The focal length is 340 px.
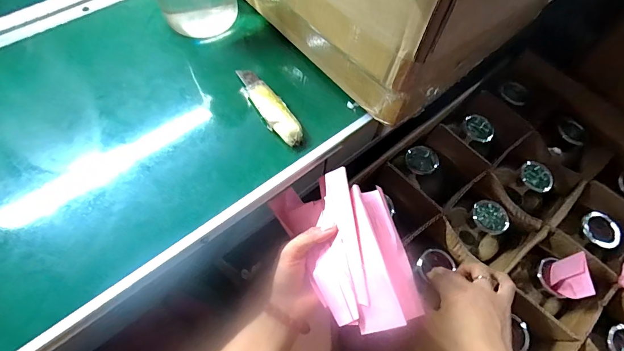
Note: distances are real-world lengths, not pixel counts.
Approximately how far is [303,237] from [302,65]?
209 mm

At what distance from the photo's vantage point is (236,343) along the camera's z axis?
331 millimetres

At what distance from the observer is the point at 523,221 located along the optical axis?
1.668 feet

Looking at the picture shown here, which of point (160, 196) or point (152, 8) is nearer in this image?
point (160, 196)

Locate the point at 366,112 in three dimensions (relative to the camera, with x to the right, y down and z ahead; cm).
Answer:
(6.0, -7.0, 37.8)

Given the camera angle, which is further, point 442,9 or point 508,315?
point 508,315

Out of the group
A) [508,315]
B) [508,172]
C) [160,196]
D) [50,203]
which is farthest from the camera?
[50,203]

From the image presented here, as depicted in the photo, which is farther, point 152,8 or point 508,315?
point 152,8

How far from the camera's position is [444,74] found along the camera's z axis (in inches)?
13.34

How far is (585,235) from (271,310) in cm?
47.2

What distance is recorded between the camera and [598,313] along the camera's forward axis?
0.438m

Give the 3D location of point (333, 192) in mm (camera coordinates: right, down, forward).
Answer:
(22, 17, 352)

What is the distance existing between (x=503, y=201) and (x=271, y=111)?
1.249 ft

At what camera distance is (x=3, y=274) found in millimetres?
286

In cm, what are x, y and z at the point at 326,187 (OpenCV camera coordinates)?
(1.5, 1.3, 35.9)

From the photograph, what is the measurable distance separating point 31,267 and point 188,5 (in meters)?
0.305

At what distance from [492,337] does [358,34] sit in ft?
1.065

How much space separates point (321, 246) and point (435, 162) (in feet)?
0.848

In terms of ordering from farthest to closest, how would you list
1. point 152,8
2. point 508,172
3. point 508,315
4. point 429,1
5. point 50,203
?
1. point 50,203
2. point 508,172
3. point 152,8
4. point 508,315
5. point 429,1

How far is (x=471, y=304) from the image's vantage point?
1.215ft

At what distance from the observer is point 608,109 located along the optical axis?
57.9 cm

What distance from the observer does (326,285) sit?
35.5 cm

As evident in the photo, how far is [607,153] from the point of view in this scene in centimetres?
55.8
